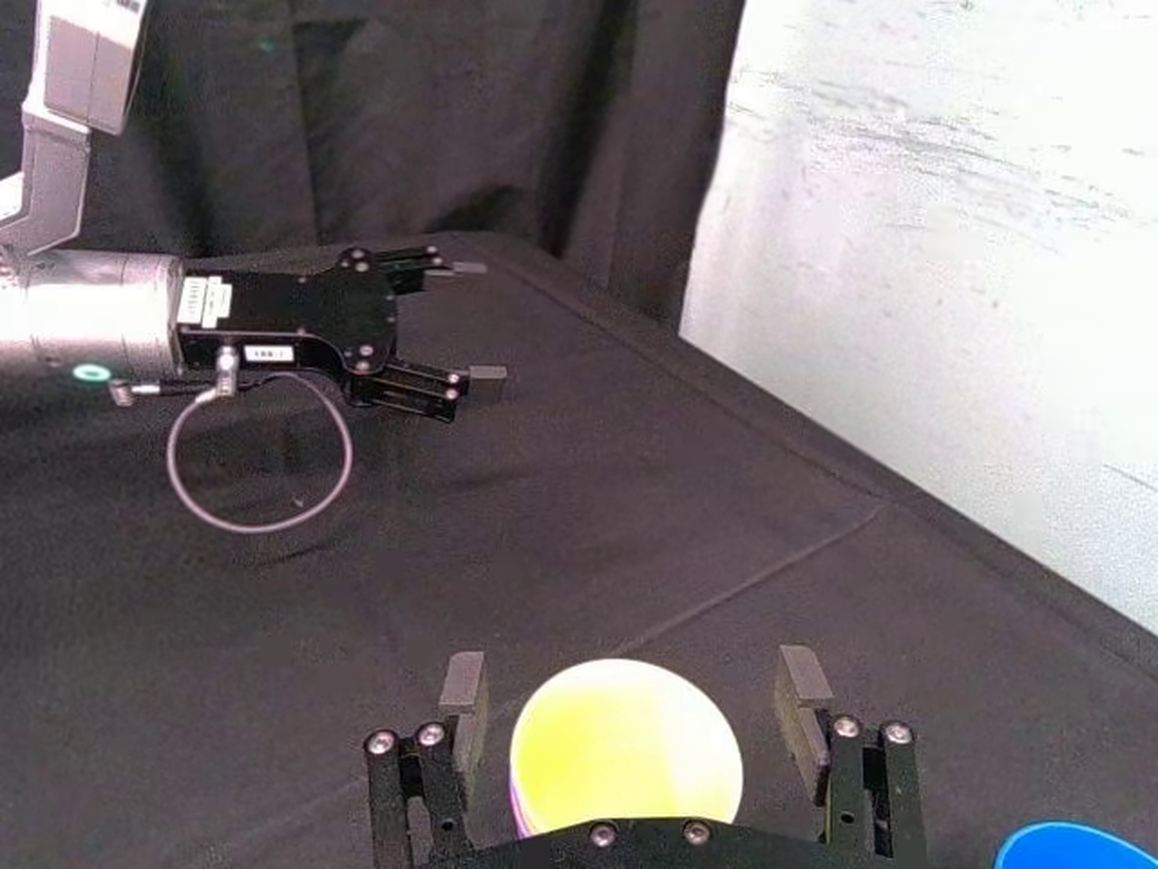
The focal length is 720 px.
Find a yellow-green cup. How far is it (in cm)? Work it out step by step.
Location: (617, 741)
Edges: (511, 751), (733, 735)
Size in pixels = sqrt((733 - 511)^2 + (751 - 735)^2) = 223 px
Actual size ≈ 6.3 cm
Distance from the camera = focal length * actual size / size in pixels = 720 * 6.3 / 223 = 20.3 cm
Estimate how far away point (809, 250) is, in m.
0.824
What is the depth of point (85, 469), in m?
0.417
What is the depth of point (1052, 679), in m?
0.349
